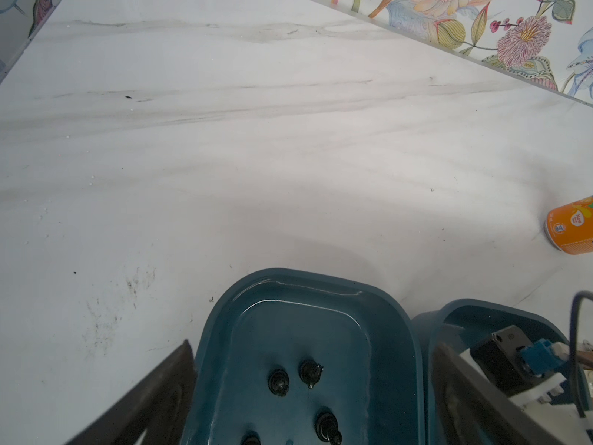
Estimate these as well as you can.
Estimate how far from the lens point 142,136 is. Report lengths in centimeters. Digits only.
27.5

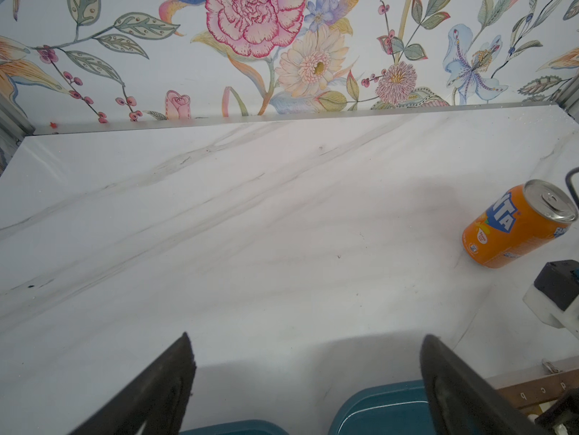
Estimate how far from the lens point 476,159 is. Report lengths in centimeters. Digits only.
43.5

